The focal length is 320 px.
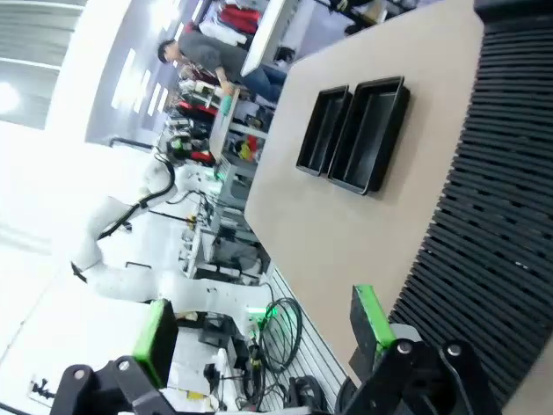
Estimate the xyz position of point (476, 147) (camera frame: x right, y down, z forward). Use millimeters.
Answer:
(210, -65, 286)

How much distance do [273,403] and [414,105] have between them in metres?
0.898

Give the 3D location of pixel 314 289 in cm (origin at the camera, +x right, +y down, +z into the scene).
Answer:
(7.0, 15.2, 57.4)

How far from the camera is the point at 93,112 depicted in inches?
144.94

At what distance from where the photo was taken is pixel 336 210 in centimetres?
57.4

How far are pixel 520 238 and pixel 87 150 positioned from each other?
14.754ft

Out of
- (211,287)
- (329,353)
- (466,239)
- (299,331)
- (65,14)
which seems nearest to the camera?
(466,239)

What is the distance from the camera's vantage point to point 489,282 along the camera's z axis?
237mm

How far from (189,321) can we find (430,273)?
3125mm

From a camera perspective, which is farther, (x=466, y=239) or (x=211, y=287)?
(x=211, y=287)

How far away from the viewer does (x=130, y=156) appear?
13.034 ft

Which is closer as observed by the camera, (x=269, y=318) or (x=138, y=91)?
(x=269, y=318)

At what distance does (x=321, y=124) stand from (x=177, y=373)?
1.038 m

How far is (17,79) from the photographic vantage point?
295.7 centimetres

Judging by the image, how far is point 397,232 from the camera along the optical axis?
407 mm

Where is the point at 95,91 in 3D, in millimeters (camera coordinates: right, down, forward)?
(-2336, -1515, 3465)

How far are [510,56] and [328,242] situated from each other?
42.6cm

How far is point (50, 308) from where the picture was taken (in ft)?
9.767

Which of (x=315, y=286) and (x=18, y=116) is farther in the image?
(x=18, y=116)

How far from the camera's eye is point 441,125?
36.8cm

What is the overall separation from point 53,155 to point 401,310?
453.2 centimetres

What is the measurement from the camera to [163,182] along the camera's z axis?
1082 mm

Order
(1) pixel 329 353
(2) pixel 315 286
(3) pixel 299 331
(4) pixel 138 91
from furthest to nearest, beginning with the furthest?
(4) pixel 138 91, (3) pixel 299 331, (1) pixel 329 353, (2) pixel 315 286
